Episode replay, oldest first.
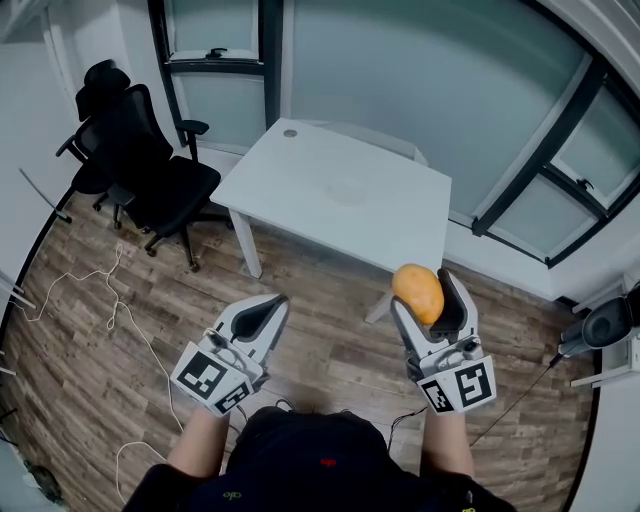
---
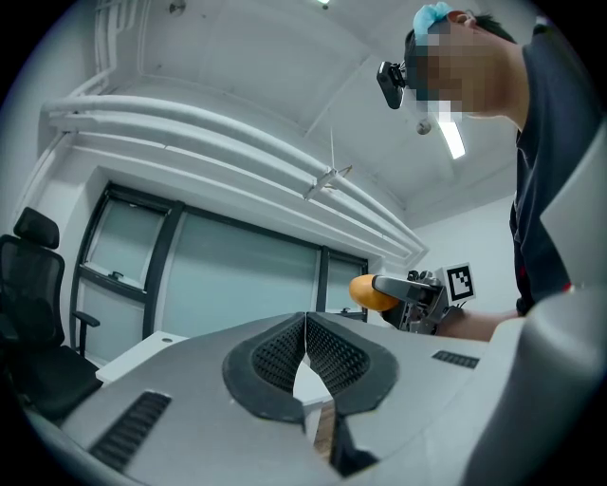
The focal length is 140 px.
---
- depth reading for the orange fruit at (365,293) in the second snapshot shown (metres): 0.21
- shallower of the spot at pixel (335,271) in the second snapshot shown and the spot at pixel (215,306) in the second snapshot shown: spot at pixel (215,306) in the second snapshot shown
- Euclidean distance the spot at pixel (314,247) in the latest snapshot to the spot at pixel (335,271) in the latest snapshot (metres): 0.48
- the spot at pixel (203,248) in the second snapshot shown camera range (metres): 1.20
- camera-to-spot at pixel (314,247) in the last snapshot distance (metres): 1.85
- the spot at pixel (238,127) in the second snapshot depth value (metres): 0.69
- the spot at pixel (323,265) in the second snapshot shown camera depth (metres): 1.80
